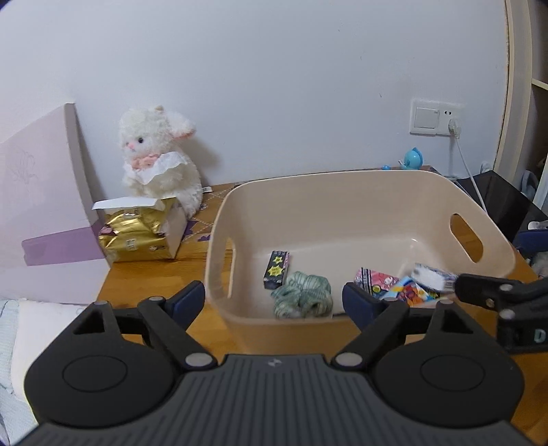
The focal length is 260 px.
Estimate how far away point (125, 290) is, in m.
0.340
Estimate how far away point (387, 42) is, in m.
0.417
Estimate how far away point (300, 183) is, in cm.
31.8
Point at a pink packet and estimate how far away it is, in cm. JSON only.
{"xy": [375, 280], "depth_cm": 29.0}
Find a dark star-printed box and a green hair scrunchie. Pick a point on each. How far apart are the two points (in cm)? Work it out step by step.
Dark star-printed box: at (276, 268), depth ≈ 32.4 cm
Green hair scrunchie: at (303, 298), depth ≈ 27.2 cm
Gap in the image plane ≈ 3.9 cm
Depth gap = 32.4 - 27.2 = 5.2 cm
Total distance = sqrt(gap in the image plane^2 + depth gap^2) = sqrt(3.9^2 + 5.2^2) = 6.5 cm
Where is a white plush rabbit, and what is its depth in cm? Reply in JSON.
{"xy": [158, 154], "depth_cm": 41.7}
